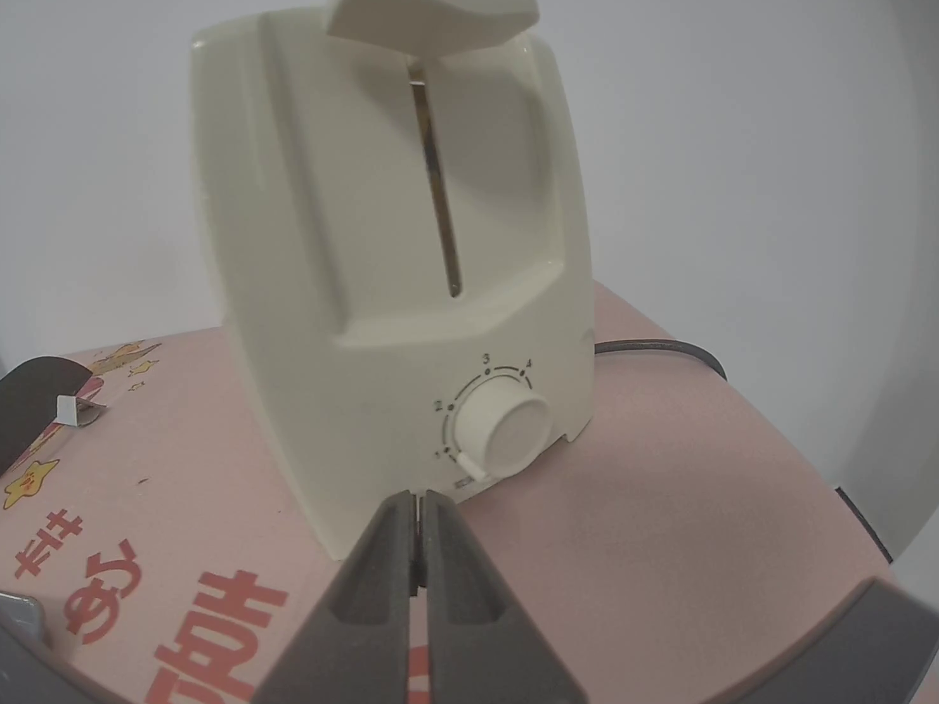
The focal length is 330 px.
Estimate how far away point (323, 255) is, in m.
0.074
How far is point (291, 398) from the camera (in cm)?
7.5
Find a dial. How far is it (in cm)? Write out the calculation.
Location: (500, 434)
Endpoints: (461, 465), (535, 392)
Size in the image = sqrt((535 - 461)^2 + (465 - 392)^2) = 104 px
Actual size: about 3.0 cm
Depth = focal length * actual size / size in the image = 330 * 3.0 / 104 = 9.5 cm
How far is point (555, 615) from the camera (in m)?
0.071
